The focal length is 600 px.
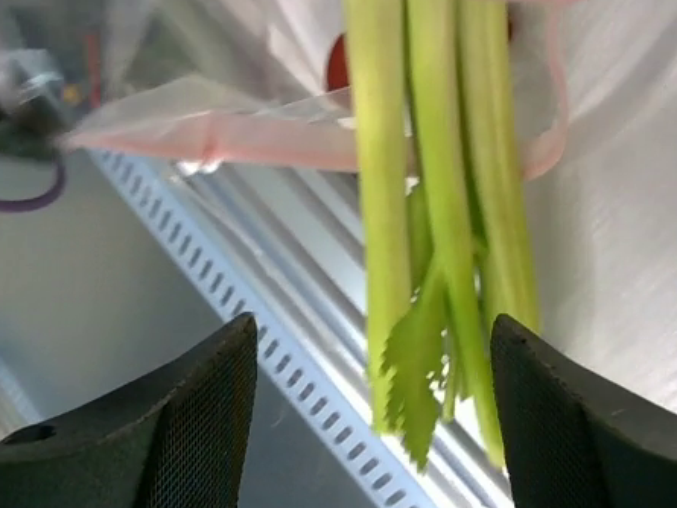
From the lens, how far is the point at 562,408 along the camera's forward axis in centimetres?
9.6

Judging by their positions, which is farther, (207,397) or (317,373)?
(317,373)

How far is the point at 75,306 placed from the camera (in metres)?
0.50

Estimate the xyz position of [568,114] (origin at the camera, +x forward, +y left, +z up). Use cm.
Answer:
(22.0, -8.6, 5.2)

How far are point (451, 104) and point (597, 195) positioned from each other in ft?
0.24

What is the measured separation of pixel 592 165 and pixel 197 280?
0.26 m

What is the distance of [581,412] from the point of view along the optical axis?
3.42 inches

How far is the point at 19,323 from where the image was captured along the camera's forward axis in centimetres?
57.2

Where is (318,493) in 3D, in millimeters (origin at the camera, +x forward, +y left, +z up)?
(361, 12, -148)

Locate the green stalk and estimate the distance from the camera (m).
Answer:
(432, 142), 0.196 m

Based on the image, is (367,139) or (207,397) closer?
(207,397)

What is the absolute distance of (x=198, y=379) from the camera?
116mm

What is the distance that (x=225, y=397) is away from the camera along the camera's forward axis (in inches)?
5.09

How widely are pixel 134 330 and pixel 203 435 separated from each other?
1.191 feet

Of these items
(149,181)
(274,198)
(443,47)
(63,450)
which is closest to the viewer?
(63,450)

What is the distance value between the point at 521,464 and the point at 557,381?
2.9 cm

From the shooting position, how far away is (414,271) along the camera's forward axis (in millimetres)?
209

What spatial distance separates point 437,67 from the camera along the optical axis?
19.0 centimetres
